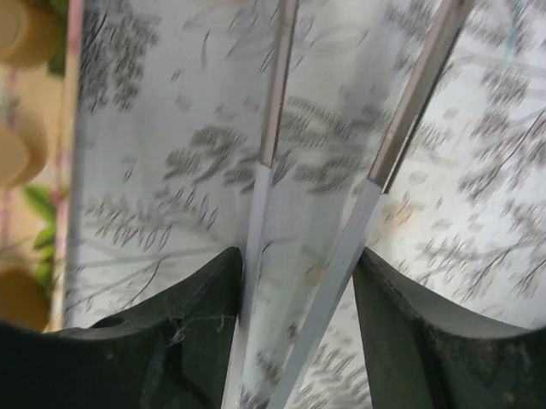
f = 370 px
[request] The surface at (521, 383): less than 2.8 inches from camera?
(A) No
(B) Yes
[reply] B
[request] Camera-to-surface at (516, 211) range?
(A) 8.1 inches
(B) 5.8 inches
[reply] B
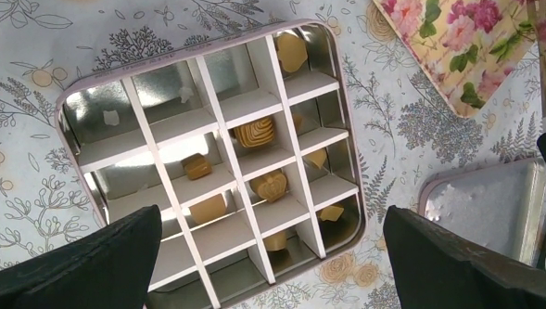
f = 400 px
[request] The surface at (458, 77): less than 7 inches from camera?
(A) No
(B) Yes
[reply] A
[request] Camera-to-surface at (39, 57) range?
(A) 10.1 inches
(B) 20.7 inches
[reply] A
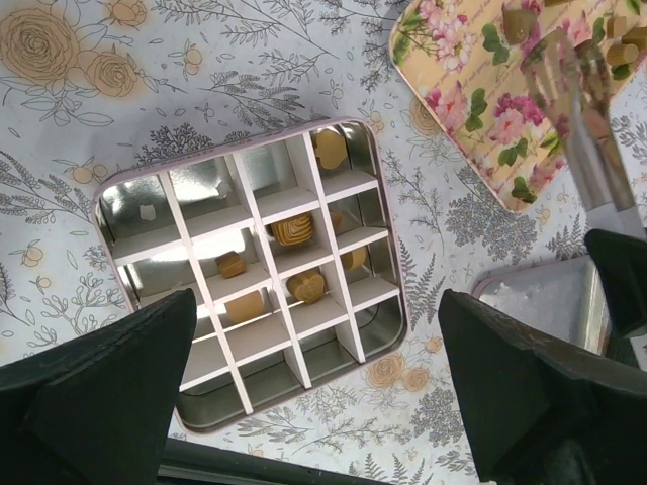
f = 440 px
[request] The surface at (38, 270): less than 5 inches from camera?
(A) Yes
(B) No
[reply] B
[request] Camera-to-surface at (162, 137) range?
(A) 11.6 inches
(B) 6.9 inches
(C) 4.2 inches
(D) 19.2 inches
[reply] A
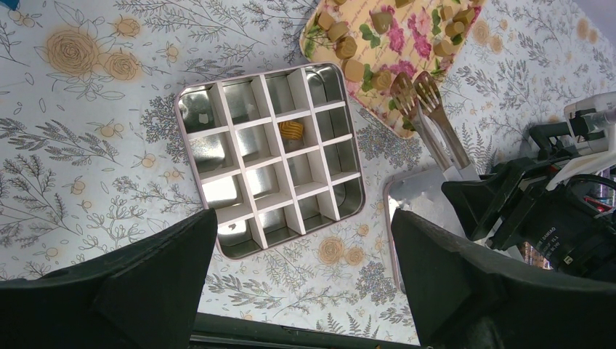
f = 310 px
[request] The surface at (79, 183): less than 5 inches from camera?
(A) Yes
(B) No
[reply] B
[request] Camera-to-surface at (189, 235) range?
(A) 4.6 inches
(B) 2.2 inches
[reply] A
